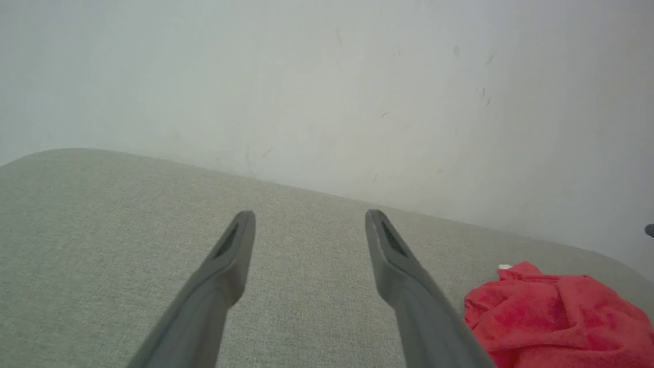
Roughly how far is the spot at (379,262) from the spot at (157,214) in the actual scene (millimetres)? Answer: Looks like 285 mm.
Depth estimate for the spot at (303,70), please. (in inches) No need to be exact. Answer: The camera is 19 in from the spot at (303,70).
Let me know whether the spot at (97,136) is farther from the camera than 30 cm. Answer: yep
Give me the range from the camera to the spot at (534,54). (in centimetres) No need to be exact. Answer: Approximately 48 cm.
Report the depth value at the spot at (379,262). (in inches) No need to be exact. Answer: Close to 3 in.
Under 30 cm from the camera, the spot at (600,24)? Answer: nope
